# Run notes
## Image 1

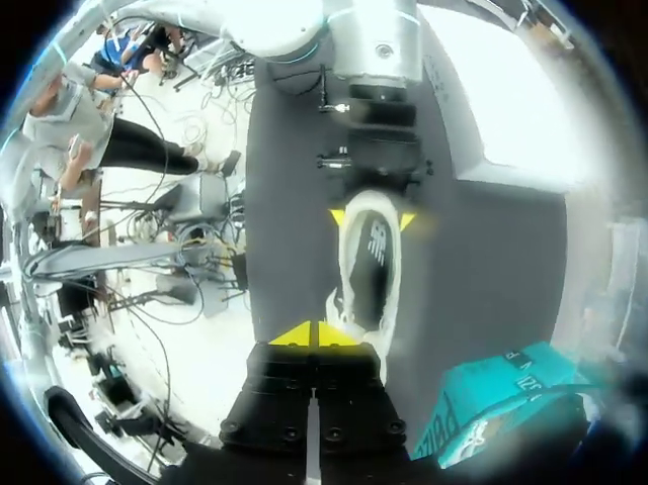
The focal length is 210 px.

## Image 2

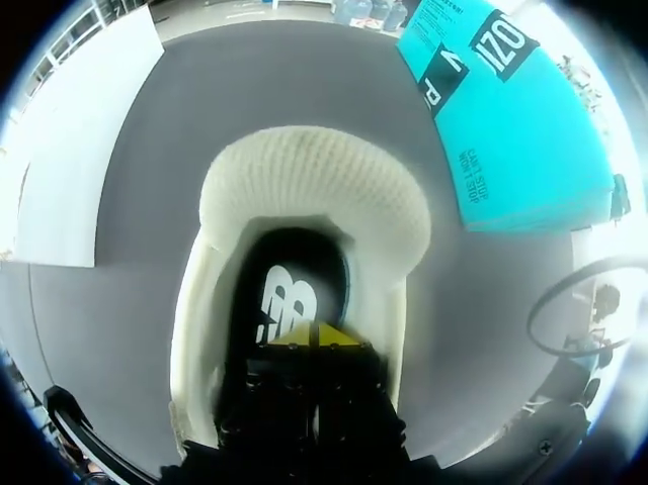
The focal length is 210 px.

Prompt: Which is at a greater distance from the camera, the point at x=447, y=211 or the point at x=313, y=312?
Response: The point at x=447, y=211

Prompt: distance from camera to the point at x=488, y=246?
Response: Approximately 17.4 cm

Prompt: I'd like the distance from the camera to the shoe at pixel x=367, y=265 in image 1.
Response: Approximately 30.3 cm

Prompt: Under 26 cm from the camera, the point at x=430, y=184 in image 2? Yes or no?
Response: Yes

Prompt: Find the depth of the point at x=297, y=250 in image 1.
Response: Approximately 35.7 cm

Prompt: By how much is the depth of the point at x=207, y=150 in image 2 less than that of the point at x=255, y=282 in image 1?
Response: 24.0 cm

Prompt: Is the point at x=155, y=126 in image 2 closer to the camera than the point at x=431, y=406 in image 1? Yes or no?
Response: Yes

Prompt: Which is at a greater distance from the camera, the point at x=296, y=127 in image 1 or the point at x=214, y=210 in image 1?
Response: The point at x=214, y=210 in image 1

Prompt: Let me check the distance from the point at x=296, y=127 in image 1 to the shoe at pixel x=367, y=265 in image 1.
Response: Approximately 26.8 cm

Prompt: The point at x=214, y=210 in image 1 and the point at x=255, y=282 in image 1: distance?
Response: Approximately 81.3 cm

